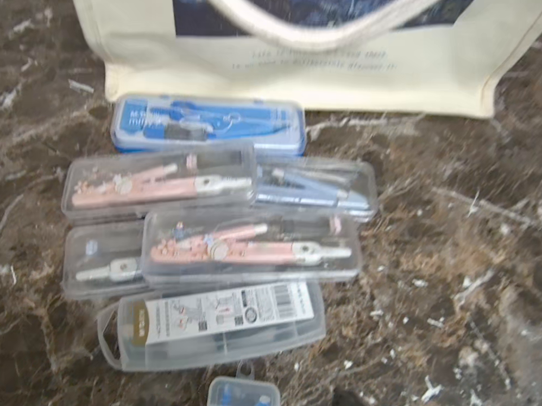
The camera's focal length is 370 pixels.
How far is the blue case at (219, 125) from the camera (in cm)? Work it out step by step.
Real size ≈ 15.6 cm
Edges: (112, 123), (304, 127)
Apparent size = √((304 − 112)² + (127 − 123)²) = 192 px
Distance = focal length × real size ÷ apparent size = 370 × 15.6 ÷ 192 = 30.1 cm
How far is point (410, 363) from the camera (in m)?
0.237
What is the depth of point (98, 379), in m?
0.220
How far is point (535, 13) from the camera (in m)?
0.280
